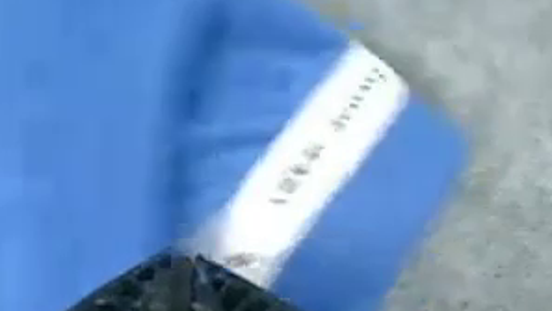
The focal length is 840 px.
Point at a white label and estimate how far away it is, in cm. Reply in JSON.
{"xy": [307, 151], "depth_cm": 14.8}
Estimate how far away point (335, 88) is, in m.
0.147
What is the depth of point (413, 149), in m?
0.151
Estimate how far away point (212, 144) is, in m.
0.149
